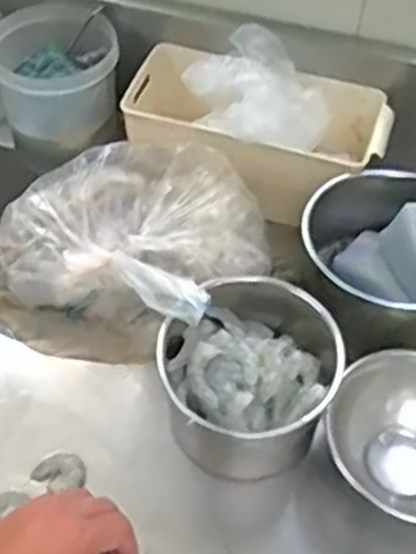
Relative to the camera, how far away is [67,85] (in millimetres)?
846

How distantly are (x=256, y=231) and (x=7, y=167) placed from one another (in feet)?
2.228

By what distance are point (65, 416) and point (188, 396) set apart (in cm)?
13.4

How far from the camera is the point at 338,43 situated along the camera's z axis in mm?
867

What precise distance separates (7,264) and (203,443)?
0.271 m

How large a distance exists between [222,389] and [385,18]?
43.7 centimetres

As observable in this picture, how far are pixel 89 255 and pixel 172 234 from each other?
8.4 cm

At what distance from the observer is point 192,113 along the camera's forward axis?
90.8cm

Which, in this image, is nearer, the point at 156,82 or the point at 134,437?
the point at 134,437

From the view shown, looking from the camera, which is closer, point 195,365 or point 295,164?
point 195,365

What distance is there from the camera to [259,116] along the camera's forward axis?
2.577ft

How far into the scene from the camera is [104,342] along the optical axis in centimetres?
80.0

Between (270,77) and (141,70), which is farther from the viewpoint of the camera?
(141,70)

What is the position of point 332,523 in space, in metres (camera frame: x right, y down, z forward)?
(0.114, 0.227, 0.744)

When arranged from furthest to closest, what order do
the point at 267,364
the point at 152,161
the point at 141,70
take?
the point at 141,70
the point at 152,161
the point at 267,364

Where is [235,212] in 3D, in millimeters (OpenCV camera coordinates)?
(26, -62, 761)

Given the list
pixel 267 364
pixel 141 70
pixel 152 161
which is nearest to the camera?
pixel 267 364

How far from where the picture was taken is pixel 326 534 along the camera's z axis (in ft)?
2.425

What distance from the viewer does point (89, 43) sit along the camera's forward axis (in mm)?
895

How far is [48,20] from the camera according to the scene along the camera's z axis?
91.4 centimetres

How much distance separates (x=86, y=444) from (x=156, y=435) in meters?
0.066

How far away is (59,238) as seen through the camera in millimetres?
784

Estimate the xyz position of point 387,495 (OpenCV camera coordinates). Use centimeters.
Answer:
(15.8, 19.4, 71.6)
